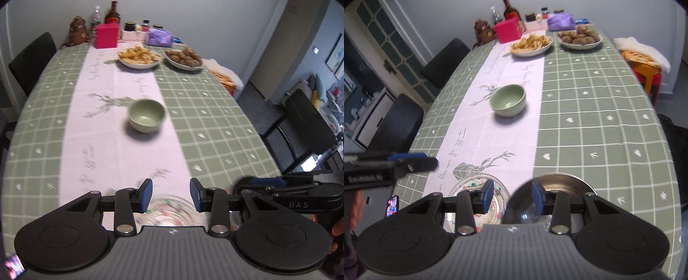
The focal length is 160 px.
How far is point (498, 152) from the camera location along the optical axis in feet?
1.232

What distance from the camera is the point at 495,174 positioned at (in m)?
0.345

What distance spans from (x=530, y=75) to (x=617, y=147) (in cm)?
37.1

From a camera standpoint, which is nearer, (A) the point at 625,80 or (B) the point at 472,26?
(A) the point at 625,80

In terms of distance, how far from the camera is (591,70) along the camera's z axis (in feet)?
1.407

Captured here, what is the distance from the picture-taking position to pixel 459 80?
67.8 cm

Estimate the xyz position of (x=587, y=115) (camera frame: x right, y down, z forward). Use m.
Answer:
(0.175, -0.069, 0.347)

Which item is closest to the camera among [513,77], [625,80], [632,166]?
[632,166]

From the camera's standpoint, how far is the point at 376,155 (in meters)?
0.157

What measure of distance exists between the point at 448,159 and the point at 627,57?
1.013 m

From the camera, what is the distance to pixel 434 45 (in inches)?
40.64

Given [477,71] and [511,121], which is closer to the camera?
[511,121]

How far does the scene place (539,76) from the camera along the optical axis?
49.1cm

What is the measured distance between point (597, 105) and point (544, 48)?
33.5 cm

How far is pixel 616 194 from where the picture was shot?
0.775ft

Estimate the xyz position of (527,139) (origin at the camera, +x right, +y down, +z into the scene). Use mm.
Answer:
(31, -14, 370)

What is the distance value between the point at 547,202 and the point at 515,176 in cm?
23.8

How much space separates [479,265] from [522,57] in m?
0.692

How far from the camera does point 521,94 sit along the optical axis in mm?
411

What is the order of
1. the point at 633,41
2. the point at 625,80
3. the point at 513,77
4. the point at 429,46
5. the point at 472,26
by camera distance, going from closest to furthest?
the point at 625,80 → the point at 513,77 → the point at 633,41 → the point at 472,26 → the point at 429,46

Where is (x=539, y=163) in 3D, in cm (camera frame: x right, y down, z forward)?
(5.4, 3.7, 32.5)

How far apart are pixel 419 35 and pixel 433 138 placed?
3.677 ft

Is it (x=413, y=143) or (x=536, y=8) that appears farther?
(x=536, y=8)
